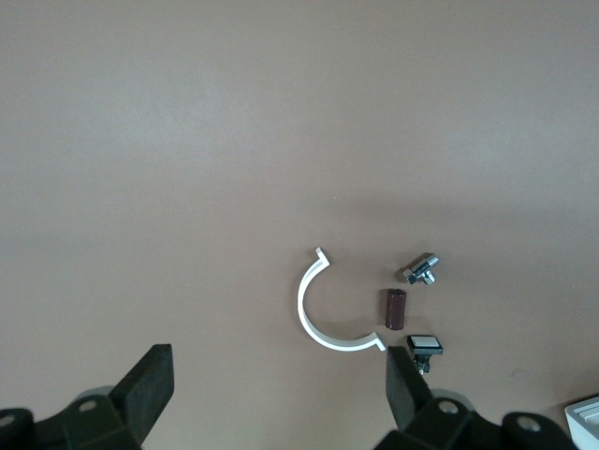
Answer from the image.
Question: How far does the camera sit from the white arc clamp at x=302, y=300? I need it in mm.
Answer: 595mm.

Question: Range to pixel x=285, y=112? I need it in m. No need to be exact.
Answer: 0.54m.

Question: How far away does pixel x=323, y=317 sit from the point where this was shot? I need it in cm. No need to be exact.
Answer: 60cm.

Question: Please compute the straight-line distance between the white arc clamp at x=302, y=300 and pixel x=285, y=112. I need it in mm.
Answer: 296mm.

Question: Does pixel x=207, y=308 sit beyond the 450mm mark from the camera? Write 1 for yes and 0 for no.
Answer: 1

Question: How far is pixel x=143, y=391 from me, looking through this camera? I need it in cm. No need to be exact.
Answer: 12cm.

